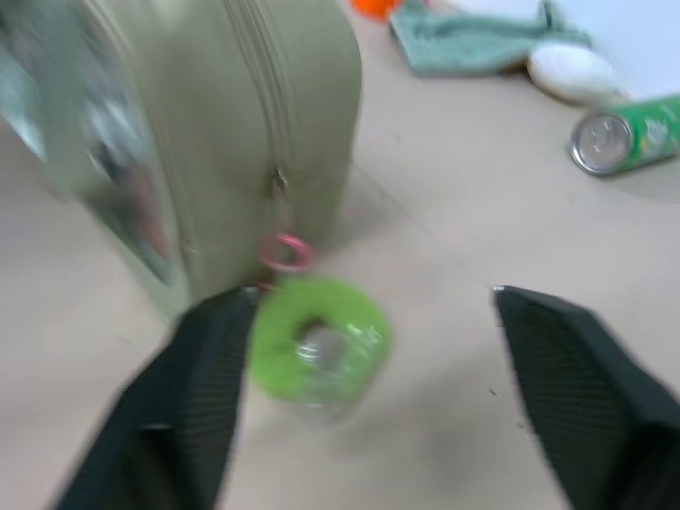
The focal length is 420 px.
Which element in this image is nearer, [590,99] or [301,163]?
[301,163]

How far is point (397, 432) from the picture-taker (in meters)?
0.185

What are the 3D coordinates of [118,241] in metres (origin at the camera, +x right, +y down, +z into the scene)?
(-0.107, -0.006, 0.200)

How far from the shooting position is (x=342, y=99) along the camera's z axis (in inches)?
6.81

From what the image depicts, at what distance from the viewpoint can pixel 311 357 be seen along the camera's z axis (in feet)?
0.678

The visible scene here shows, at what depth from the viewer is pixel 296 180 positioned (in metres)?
0.180

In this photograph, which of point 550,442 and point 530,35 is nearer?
point 550,442

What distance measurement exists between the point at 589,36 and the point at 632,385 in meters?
0.560

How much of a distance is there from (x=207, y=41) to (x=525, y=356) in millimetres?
128

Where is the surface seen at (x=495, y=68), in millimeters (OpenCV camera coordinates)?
(174, -206, 456)

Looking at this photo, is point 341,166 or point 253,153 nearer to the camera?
point 253,153

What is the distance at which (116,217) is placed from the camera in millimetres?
193

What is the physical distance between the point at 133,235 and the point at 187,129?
0.261 ft

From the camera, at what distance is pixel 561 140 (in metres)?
0.378

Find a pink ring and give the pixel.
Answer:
(285, 251)

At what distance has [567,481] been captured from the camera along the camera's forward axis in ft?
0.236

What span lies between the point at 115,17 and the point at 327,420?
6.69 inches

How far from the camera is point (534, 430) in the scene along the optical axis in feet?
0.271
